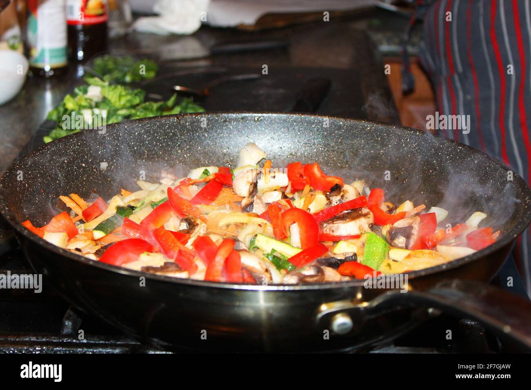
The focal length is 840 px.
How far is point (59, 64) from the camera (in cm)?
83.3
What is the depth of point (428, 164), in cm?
58.0
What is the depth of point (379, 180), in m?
0.60
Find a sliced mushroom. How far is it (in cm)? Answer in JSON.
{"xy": [350, 222], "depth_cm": 54.5}
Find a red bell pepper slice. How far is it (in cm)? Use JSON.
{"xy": [126, 251], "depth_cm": 50.3}
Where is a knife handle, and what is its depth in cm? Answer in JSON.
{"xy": [248, 46], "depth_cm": 92.3}
